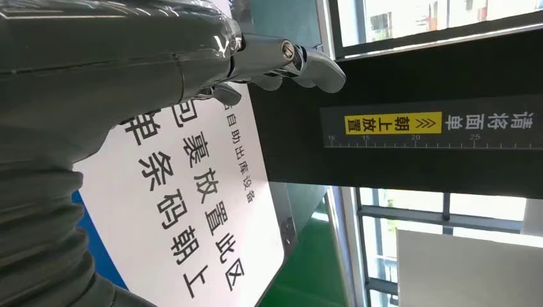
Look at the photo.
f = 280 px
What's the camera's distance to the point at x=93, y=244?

around 179 mm

